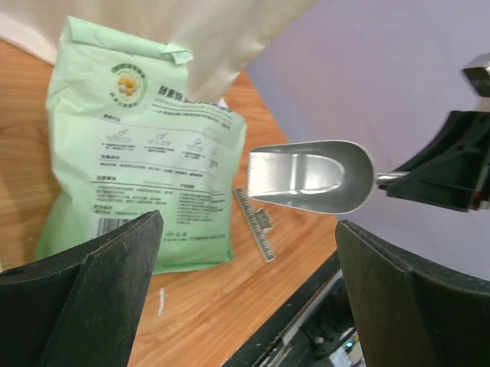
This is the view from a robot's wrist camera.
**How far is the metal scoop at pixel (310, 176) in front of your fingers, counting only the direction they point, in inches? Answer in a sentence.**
The remaining forward travel before the fingers are even with the metal scoop at pixel (310, 176) is 5.5 in.

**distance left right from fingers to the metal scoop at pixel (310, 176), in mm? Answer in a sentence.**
The side offset from the fingertips to the metal scoop at pixel (310, 176) works out to 64 mm to the right.

